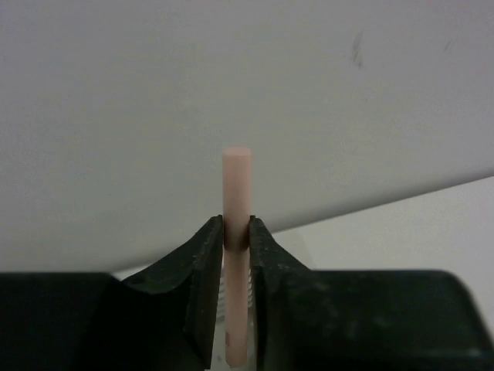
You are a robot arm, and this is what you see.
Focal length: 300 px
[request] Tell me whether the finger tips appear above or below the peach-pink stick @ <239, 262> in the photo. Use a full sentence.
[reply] The finger tips appear above the peach-pink stick @ <239, 262> in the photo.
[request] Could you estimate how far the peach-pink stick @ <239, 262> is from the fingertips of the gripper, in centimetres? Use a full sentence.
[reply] From the end effector fingertips to the peach-pink stick @ <239, 262> it is 1.9 cm.
